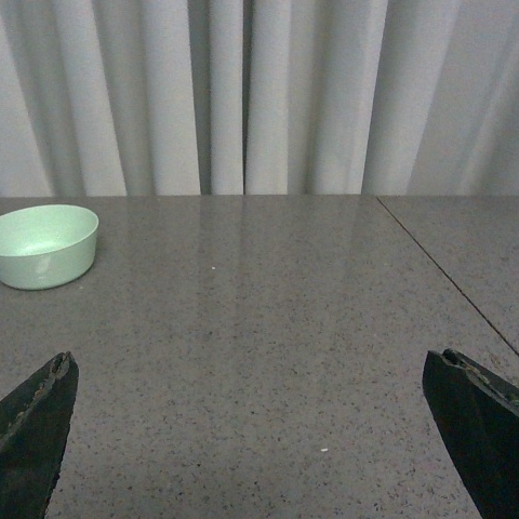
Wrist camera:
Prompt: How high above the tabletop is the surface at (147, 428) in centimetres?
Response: 0.0 cm

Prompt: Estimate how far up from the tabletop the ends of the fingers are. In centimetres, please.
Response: 15.6 cm

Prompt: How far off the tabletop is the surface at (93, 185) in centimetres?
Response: 1.6 cm

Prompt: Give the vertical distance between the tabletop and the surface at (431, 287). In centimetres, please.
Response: 0.0 cm

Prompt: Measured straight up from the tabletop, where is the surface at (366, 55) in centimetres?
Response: 18.9 cm

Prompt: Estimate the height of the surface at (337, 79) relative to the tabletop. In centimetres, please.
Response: 15.9 cm

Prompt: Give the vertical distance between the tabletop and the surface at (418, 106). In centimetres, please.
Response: 12.5 cm

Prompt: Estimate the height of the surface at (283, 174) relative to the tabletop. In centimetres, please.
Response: 3.0 cm

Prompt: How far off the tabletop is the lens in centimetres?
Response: 22.5 cm

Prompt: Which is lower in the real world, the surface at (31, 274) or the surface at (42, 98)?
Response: The surface at (31, 274)

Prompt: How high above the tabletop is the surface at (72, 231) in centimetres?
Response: 2.0 cm

